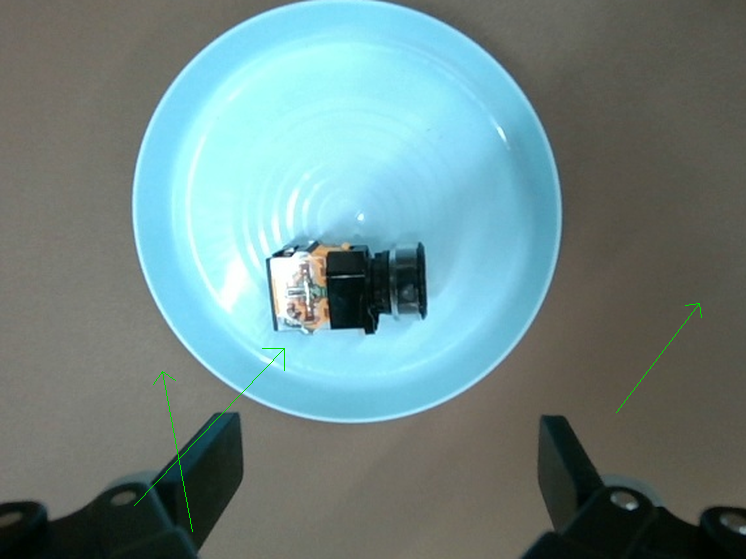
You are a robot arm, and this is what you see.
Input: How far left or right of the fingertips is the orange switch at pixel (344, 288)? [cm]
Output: Left: 2.2 cm
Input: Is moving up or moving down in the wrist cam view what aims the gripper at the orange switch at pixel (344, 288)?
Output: Up
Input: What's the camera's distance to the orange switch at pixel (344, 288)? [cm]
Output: 21.2 cm
